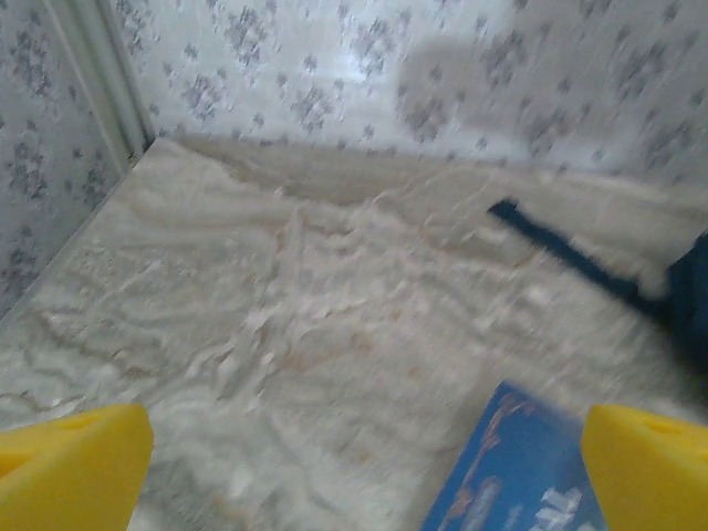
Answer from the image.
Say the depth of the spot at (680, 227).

Maybe 38.5 cm.

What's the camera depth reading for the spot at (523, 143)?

43.2 cm or so.

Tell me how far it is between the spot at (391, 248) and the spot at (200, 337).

My estimate is 15.9 cm.

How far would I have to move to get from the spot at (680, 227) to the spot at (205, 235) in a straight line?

Around 41.6 cm, point to point.

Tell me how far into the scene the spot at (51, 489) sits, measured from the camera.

Estimated at 6.6 cm.

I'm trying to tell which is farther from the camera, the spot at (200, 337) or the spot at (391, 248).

I'd go with the spot at (391, 248).

